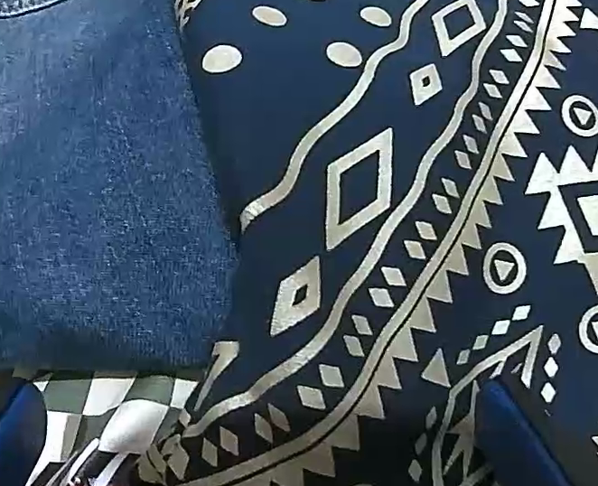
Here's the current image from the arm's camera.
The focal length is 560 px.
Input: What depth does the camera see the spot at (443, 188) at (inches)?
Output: Measured from the camera, the spot at (443, 188) is 4 inches away.
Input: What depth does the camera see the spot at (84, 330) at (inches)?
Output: Measured from the camera, the spot at (84, 330) is 5 inches away.
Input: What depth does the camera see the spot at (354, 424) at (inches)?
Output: Measured from the camera, the spot at (354, 424) is 4 inches away.
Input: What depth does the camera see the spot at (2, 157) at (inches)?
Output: Measured from the camera, the spot at (2, 157) is 6 inches away.
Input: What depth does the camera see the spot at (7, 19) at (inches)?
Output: Measured from the camera, the spot at (7, 19) is 7 inches away.
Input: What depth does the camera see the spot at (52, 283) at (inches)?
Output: Measured from the camera, the spot at (52, 283) is 5 inches away.
